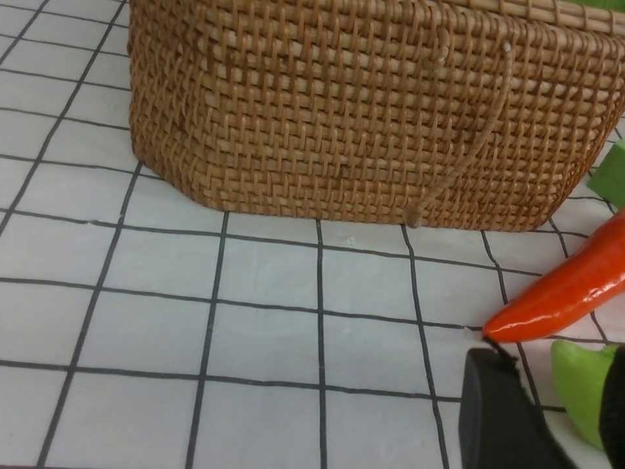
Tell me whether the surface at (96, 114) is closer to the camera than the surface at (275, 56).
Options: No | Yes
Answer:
No
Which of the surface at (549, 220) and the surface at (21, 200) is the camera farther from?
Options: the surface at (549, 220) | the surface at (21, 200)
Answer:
the surface at (549, 220)
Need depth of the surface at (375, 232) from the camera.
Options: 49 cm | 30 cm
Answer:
30 cm
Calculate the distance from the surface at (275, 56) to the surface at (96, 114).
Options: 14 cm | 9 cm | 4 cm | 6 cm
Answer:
14 cm
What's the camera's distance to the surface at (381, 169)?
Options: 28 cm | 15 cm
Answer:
28 cm
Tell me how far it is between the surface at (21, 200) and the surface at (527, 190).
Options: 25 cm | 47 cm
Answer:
25 cm
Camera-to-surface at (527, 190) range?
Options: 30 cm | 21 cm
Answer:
30 cm
